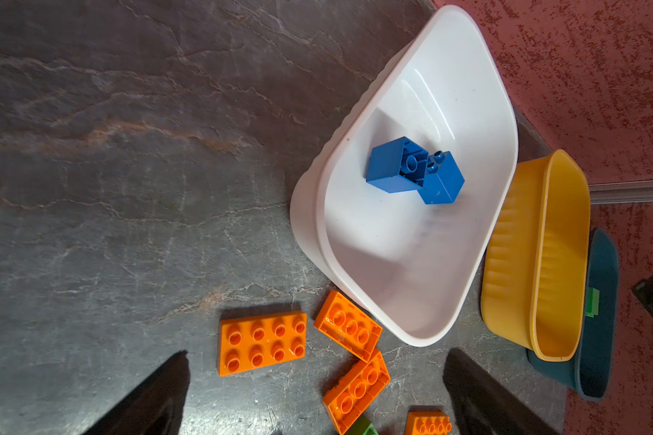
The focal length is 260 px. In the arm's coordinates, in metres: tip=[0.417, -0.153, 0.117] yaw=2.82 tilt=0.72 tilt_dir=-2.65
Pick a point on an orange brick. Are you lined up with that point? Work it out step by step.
Orange brick: at (260, 340)
Where the gripper would land if it went straight down: (237, 298)
Gap right in the picture ~ 0.013 m
Gap up in the picture ~ -0.025 m
Picture right, in the arm's axes = (cos(yaw), sin(yaw)) = (cos(2.82), sin(2.82)) = (-0.949, 0.316)
Picture up, in the arm's axes = (-sin(yaw), cos(yaw)) = (-0.316, -0.949)
Move = gap right * picture right + gap up * picture up = 0.013 * (-0.949, 0.316) + (-0.025) * (-0.316, -0.949) = (-0.004, 0.028) m
Target = tip + move = (0.417, -0.153) + (-0.004, 0.028) = (0.413, -0.125) m
Length of the move = sqrt((-0.004)**2 + 0.028**2) = 0.028 m
Lined up (within 0.02 m)? 0.028 >= 0.02, so no
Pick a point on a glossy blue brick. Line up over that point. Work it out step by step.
Glossy blue brick: at (397, 162)
Where the gripper would land if it went straight down: (237, 298)
Gap right in the picture ~ 0.114 m
Gap up in the picture ~ 0.096 m
Picture right, in the arm's axes = (cos(yaw), sin(yaw)) = (cos(2.82), sin(2.82)) = (-0.949, 0.316)
Picture up, in the arm's axes = (-sin(yaw), cos(yaw)) = (-0.316, -0.949)
Move = gap right * picture right + gap up * picture up = 0.114 * (-0.949, 0.316) + 0.096 * (-0.316, -0.949) = (-0.139, -0.055) m
Target = tip + move = (0.417, -0.153) + (-0.139, -0.055) = (0.278, -0.208) m
Length of the move = sqrt((-0.139)**2 + (-0.055)**2) = 0.149 m
Already lined up (within 0.02 m)? 0.149 >= 0.02, so no
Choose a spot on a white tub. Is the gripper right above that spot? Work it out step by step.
White tub: at (397, 250)
Where the gripper would land if it went straight down: (237, 298)
Gap right in the picture ~ 0.160 m
Gap up in the picture ~ 0.025 m
Picture right, in the arm's axes = (cos(yaw), sin(yaw)) = (cos(2.82), sin(2.82)) = (-0.949, 0.316)
Picture up, in the arm's axes = (-sin(yaw), cos(yaw)) = (-0.316, -0.949)
Move = gap right * picture right + gap up * picture up = 0.160 * (-0.949, 0.316) + 0.025 * (-0.316, -0.949) = (-0.160, 0.027) m
Target = tip + move = (0.417, -0.153) + (-0.160, 0.027) = (0.257, -0.126) m
Length of the move = sqrt((-0.160)**2 + 0.027**2) = 0.162 m
Lined up (within 0.02 m)? 0.162 >= 0.02, so no
